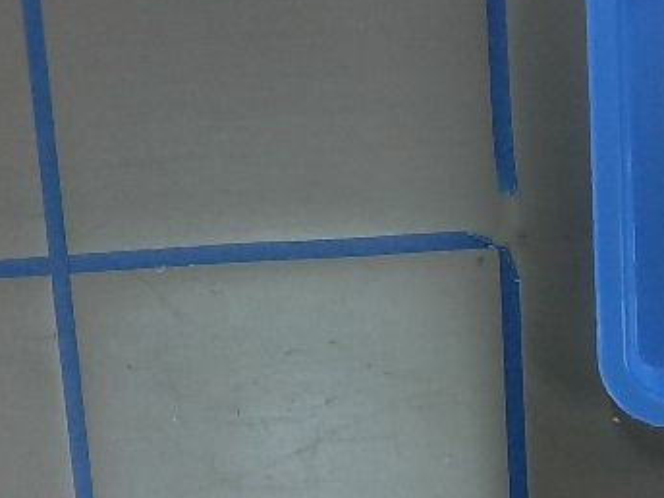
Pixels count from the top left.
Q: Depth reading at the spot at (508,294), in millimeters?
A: 474
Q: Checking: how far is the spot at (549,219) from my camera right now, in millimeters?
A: 469
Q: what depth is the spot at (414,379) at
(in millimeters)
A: 485
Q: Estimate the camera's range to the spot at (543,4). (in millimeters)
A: 464
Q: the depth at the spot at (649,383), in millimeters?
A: 451
